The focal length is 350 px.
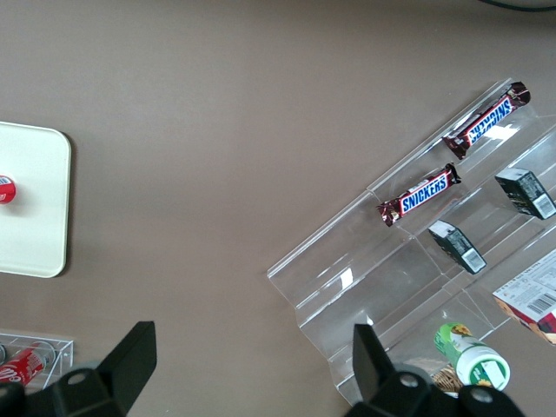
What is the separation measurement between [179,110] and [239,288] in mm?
326

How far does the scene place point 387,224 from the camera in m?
0.555

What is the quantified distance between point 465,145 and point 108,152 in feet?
1.893

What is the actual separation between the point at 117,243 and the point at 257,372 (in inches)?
13.56

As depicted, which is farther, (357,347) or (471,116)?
(471,116)

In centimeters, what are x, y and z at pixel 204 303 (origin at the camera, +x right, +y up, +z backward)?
(-14.2, -17.7, -62.4)

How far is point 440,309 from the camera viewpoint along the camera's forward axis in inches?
23.77

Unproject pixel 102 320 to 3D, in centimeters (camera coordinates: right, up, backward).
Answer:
(-32.9, -20.7, -63.0)

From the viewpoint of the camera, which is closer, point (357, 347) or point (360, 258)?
point (357, 347)

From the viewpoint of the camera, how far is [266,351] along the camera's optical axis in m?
0.634

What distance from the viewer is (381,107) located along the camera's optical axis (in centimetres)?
57.8

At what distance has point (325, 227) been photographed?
1.962 feet

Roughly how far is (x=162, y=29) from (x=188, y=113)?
0.136 meters

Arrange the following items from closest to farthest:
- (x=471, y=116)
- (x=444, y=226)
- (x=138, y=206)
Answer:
(x=444, y=226)
(x=471, y=116)
(x=138, y=206)

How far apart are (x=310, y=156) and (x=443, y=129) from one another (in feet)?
0.741

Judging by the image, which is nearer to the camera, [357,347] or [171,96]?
[357,347]

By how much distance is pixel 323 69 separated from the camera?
0.568 m

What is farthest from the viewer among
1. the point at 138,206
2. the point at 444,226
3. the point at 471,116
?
the point at 138,206

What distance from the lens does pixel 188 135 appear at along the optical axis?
585 millimetres

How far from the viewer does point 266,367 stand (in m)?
0.638

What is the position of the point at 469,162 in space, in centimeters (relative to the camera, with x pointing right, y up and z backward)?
(30.6, 7.1, -57.0)

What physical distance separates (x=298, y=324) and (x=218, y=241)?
203 millimetres

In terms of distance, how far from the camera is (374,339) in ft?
0.404
